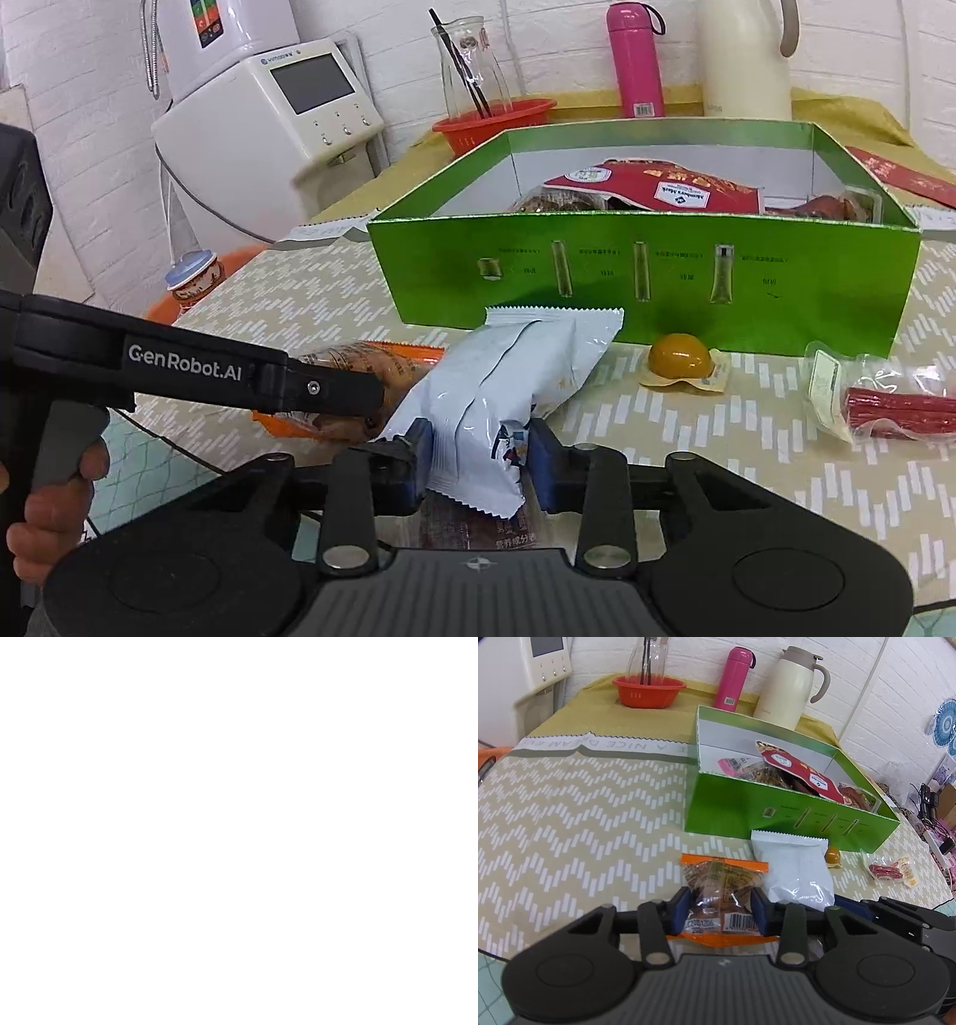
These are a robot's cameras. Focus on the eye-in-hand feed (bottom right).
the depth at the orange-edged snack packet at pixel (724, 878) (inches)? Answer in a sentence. The depth of the orange-edged snack packet at pixel (724, 878) is 5.9 inches.
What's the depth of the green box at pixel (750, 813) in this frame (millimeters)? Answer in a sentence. The green box at pixel (750, 813) sits 211 millimeters from the camera.
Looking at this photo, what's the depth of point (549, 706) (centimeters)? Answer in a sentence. Seen from the camera, point (549, 706) lies at a depth of 47.2 centimeters.
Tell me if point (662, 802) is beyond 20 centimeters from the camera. yes
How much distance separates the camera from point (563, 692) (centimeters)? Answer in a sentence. Point (563, 692) is at a depth of 48.1 centimeters.
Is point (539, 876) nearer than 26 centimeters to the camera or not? yes
